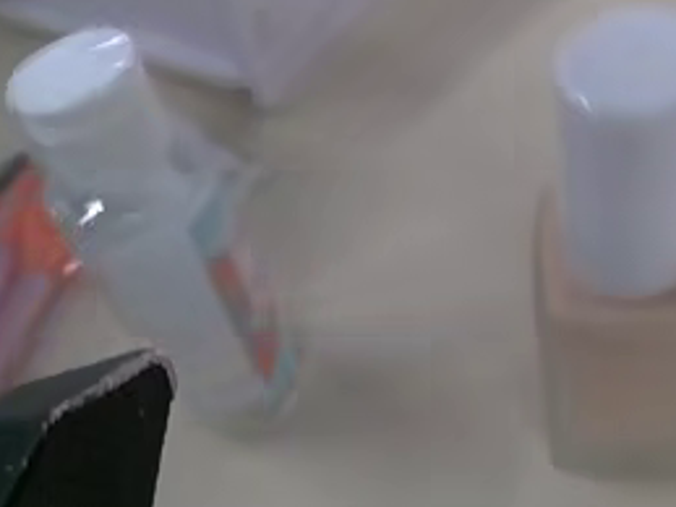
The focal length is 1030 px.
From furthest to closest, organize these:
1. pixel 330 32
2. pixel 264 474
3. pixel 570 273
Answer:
pixel 330 32
pixel 264 474
pixel 570 273

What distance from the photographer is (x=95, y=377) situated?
3.54 inches

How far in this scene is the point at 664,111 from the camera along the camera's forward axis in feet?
0.47

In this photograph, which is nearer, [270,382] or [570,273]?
[570,273]

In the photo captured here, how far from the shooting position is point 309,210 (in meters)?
0.29

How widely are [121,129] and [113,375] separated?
0.310 ft

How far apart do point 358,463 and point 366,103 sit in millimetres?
119

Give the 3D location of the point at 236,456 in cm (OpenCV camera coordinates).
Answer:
(-2.3, 4.7, 24.2)

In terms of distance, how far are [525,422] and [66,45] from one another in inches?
4.93

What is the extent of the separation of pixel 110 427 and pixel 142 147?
0.339 feet

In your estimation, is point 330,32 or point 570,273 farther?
point 330,32

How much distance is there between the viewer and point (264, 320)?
0.756 feet

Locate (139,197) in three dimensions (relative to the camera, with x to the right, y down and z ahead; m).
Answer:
(-0.035, -0.010, 0.188)

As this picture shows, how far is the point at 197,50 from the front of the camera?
31.9 centimetres

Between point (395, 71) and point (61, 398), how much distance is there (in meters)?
0.25

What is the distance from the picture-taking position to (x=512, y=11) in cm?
32.2

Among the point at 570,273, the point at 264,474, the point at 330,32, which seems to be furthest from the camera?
the point at 330,32

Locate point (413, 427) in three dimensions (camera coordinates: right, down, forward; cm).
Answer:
(1.8, 4.0, 23.7)

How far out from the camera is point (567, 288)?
0.588ft

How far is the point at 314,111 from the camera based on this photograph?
0.31m

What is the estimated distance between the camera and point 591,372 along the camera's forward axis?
0.19 metres

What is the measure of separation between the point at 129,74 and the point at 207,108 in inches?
5.79

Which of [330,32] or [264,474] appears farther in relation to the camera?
[330,32]
